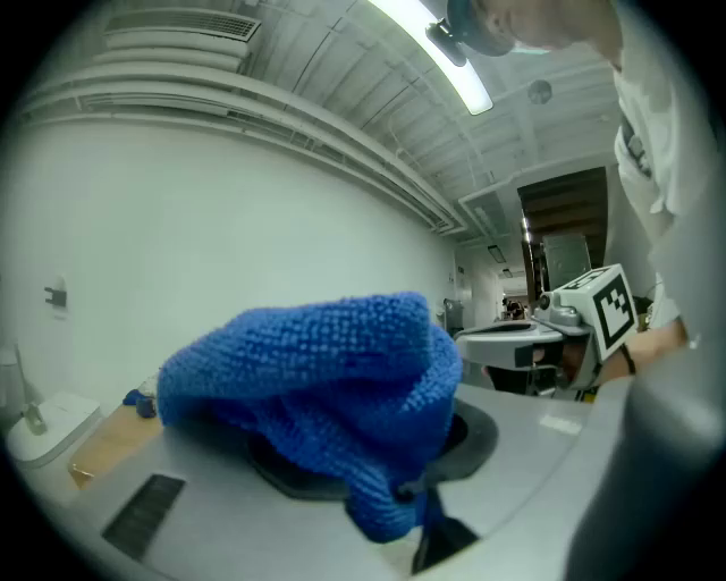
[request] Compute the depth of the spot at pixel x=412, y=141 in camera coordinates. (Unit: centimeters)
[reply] About 146.8 cm from the camera.
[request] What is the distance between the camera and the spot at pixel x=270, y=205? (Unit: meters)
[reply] 1.169 m.
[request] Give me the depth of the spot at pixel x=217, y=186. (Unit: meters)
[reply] Its depth is about 0.914 m.
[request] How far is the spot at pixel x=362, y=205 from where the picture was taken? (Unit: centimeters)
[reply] Somewhere near 176.3 cm.
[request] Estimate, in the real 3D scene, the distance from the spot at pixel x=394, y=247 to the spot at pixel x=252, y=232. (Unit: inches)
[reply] Around 58.9 in, point to point.
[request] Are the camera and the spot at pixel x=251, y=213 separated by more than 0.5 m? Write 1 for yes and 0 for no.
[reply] 1
